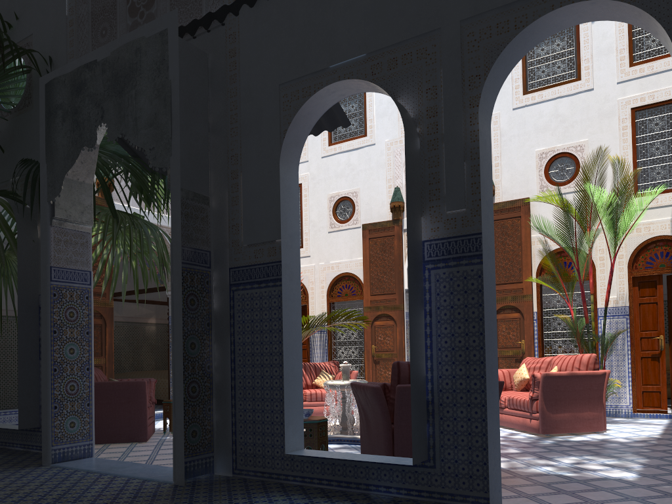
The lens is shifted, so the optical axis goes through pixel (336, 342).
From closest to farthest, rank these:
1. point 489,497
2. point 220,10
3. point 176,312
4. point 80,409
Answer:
point 489,497, point 176,312, point 220,10, point 80,409

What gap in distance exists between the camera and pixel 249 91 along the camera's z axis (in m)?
3.00

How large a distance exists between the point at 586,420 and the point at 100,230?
15.3 feet

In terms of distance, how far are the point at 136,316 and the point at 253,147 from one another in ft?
25.5

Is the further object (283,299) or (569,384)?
(569,384)

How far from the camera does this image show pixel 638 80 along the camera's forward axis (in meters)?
6.15

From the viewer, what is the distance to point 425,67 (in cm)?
246

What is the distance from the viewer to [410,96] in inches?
98.4

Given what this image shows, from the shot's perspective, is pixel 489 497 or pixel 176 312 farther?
pixel 176 312

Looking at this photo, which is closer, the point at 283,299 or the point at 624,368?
the point at 283,299

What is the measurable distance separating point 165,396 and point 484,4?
6922 mm

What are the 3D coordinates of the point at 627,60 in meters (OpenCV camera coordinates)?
(3.14, -3.05, 6.21)

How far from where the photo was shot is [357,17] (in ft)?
8.67

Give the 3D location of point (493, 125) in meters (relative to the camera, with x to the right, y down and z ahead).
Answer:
(1.92, -2.65, 6.99)

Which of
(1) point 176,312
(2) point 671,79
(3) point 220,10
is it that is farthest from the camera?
(2) point 671,79

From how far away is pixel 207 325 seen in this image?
122 inches

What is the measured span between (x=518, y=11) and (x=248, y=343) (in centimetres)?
190

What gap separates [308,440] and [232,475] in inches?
24.8

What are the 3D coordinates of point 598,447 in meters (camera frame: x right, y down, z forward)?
(1.94, 0.78, 4.26)

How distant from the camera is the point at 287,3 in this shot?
287cm

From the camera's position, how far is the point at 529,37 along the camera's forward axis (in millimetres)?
2145

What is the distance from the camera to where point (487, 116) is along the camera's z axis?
2261 mm

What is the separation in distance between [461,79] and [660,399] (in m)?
4.96
